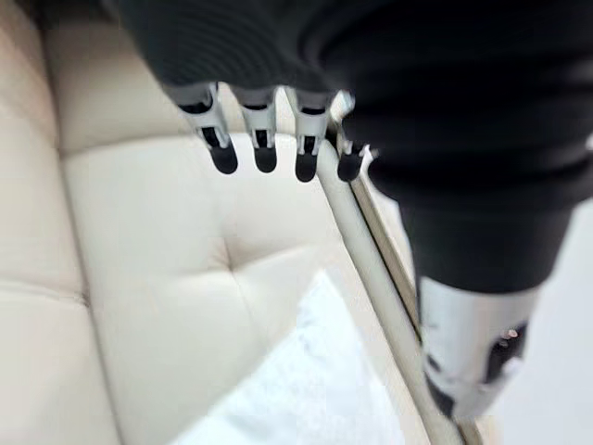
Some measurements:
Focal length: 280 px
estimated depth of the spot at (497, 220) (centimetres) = 4.7
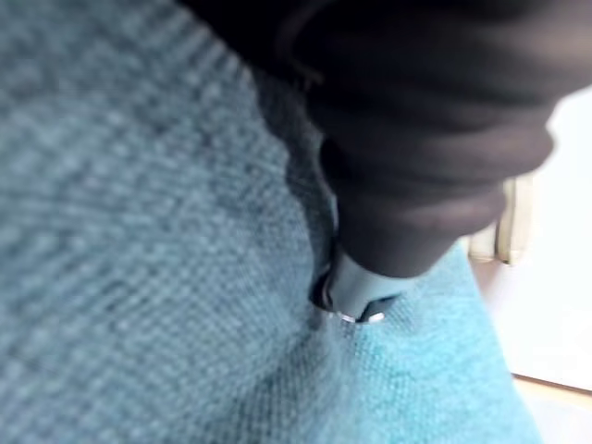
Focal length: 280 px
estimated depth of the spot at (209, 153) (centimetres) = 6.0
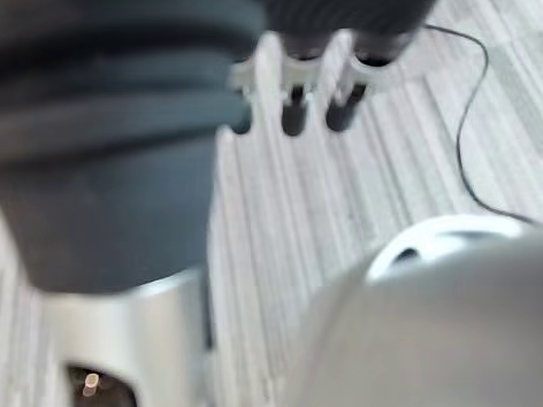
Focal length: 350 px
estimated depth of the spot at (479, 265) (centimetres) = 12.0
